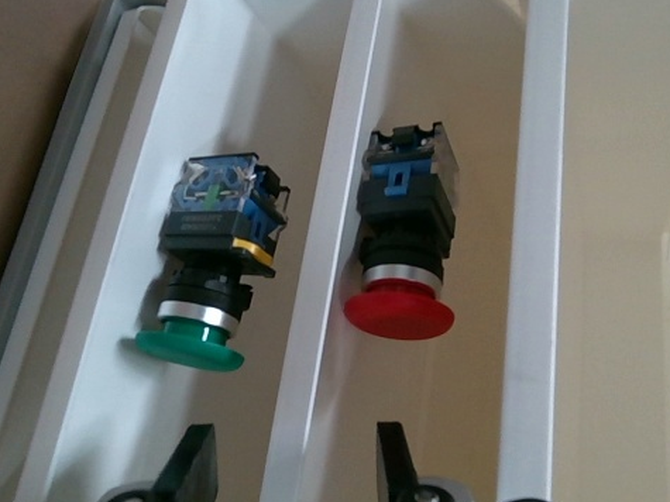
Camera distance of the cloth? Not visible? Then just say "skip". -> skip
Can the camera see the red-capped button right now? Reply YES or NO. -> YES
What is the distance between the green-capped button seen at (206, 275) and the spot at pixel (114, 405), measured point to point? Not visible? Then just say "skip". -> 2.1 inches or so.
